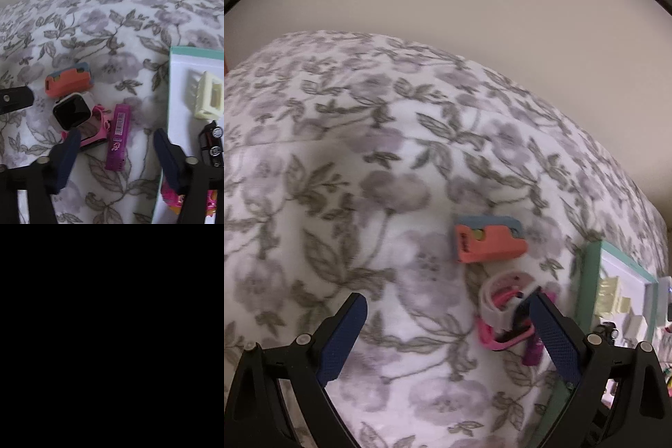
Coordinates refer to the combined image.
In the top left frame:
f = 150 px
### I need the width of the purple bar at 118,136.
About 2.2cm

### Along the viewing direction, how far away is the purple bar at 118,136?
About 16.8cm

